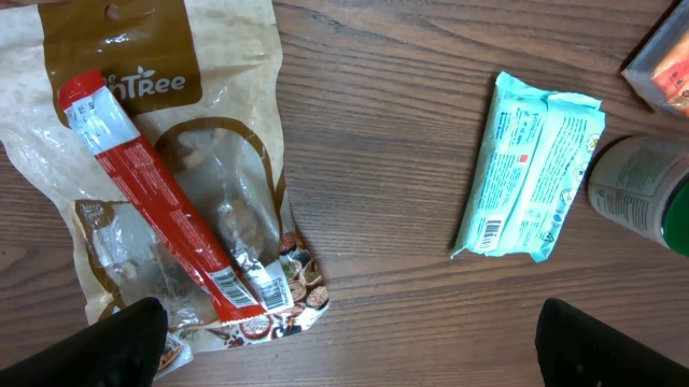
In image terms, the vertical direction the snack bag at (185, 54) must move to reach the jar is down.
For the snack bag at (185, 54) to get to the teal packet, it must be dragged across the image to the right.
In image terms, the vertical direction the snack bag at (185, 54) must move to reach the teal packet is down.
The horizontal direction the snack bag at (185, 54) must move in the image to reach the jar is right.
